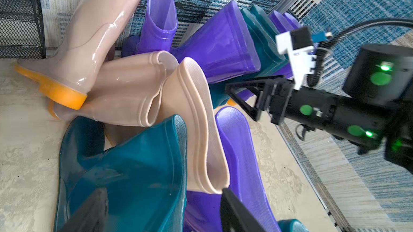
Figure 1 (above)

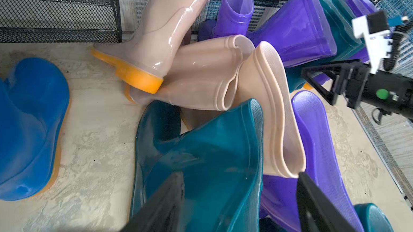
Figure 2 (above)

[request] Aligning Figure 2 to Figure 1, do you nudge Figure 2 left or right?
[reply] Left
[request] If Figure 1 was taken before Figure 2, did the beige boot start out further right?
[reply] No
